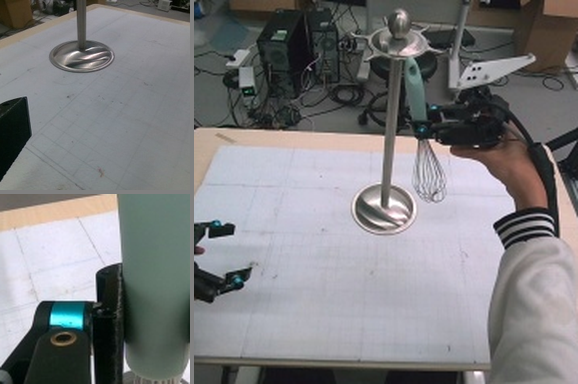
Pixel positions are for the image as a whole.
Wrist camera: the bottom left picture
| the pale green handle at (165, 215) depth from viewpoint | 69 millimeters |
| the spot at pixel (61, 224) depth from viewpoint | 622 millimeters |
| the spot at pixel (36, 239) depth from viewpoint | 588 millimeters |
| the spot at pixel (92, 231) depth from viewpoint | 606 millimeters |
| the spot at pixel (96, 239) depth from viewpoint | 588 millimeters |
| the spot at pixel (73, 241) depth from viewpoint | 586 millimeters |
